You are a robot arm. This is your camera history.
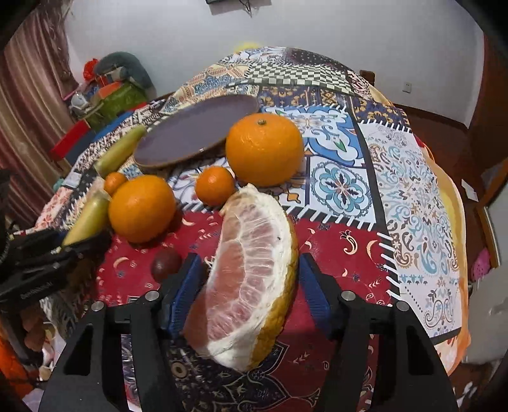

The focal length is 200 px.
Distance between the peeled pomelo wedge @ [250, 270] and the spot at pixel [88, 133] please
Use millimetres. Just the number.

1280

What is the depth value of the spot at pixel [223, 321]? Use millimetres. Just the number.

83

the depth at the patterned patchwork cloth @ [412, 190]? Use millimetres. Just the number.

143

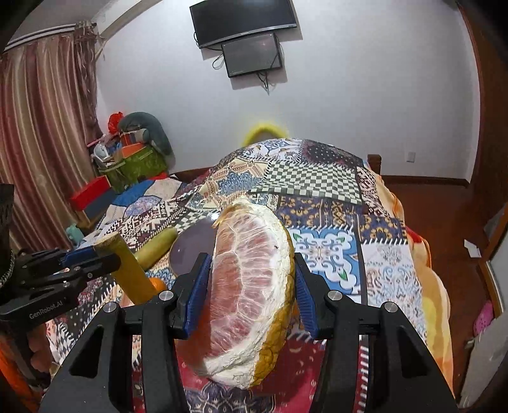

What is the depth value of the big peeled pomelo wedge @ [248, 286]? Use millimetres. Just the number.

92

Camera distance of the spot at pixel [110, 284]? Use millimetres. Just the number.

269

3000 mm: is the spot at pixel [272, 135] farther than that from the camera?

no

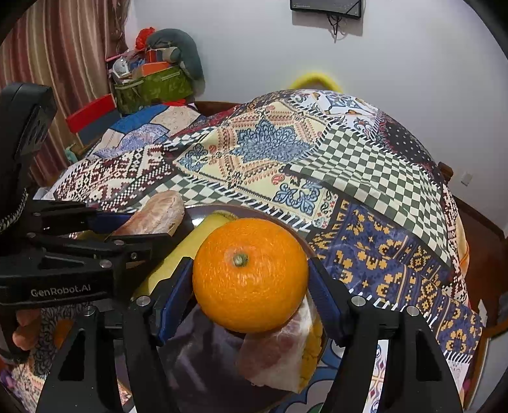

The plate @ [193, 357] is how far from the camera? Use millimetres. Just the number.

108

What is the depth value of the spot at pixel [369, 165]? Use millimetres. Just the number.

283

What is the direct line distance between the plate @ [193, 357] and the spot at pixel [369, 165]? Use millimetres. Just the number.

337

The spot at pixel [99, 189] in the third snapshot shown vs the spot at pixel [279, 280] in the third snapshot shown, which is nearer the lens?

spot at pixel [279, 280] in the third snapshot shown

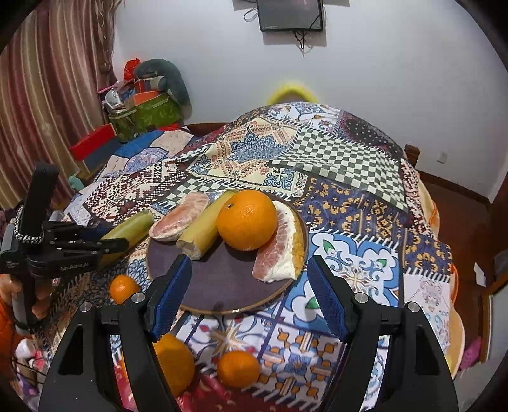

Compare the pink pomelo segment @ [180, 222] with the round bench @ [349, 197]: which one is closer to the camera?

pink pomelo segment

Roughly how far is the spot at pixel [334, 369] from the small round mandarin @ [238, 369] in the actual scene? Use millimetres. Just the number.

81

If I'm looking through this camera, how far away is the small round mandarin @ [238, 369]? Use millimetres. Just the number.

109

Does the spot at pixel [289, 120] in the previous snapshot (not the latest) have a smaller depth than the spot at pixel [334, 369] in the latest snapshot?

no

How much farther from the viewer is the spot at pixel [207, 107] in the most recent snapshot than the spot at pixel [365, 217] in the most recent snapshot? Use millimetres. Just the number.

1218

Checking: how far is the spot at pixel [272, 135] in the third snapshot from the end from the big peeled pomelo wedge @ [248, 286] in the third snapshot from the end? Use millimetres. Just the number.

1469

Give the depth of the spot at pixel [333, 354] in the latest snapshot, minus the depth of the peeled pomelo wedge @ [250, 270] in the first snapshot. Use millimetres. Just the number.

26

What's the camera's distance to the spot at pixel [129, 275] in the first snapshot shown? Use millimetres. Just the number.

126

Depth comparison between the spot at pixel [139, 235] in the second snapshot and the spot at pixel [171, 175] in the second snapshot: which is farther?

spot at pixel [171, 175] in the second snapshot

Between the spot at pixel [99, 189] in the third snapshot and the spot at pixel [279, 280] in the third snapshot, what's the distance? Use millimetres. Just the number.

263

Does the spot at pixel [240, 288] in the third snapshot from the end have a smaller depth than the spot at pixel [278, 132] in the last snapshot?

yes

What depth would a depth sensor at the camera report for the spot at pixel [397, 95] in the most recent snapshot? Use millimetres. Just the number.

826

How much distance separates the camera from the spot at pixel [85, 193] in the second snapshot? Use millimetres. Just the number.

860

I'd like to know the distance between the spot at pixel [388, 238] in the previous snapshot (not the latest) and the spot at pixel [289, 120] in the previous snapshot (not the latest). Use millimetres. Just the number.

268

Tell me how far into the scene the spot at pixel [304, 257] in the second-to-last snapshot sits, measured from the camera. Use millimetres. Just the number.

100

